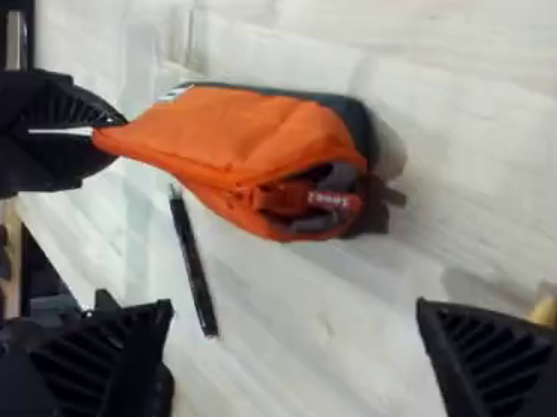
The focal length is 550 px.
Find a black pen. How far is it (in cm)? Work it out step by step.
Pixel: (179, 209)
Endpoints: (171, 185), (212, 337)
Span in pixels = √((212 - 171)² + (337 - 185)²) = 157 px
Actual span ≈ 14.3 cm
Depth = focal length × actual span / span in pixels = 550 × 14.3 / 157 = 50.1 cm
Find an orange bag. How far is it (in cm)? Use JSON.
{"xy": [262, 148], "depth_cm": 27.8}
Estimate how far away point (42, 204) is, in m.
0.87
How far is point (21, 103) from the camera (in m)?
0.39
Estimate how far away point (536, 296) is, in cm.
24.3
